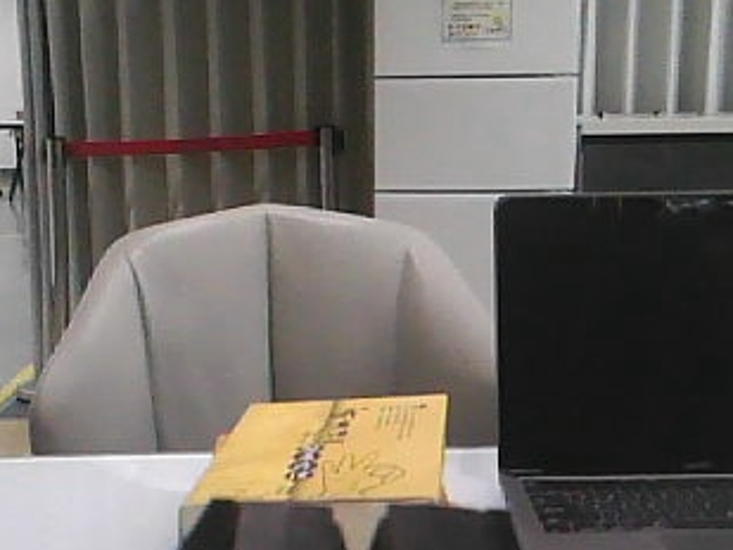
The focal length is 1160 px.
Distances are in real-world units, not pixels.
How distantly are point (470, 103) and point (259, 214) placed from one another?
2083 millimetres

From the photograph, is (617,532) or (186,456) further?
(186,456)

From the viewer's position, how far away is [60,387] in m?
1.07

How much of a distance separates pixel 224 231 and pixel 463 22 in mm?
2126

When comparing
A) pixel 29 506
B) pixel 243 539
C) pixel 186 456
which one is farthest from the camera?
pixel 186 456

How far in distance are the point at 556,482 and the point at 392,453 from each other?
0.17 metres

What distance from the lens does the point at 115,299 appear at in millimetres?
1149

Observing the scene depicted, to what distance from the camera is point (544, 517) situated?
2.501 ft

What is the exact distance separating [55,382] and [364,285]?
1.094ft

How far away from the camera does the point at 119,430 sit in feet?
3.65

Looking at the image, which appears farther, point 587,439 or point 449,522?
point 587,439

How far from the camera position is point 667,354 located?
849mm

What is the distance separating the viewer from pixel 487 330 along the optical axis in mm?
1166

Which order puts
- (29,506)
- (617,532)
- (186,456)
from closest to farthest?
(617,532) → (29,506) → (186,456)

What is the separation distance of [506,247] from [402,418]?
6.04 inches

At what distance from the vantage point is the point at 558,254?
844 millimetres

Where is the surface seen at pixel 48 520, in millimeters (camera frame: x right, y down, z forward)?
(-219, 169, 796)

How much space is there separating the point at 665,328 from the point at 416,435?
0.22 metres

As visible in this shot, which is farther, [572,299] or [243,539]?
[572,299]

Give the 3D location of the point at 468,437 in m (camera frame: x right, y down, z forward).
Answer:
(0.100, 0.160, 1.136)

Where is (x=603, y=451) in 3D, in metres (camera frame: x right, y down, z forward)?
(0.173, 0.129, 0.847)

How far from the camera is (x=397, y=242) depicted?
1235 mm

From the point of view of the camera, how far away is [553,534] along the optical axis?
73.1 cm
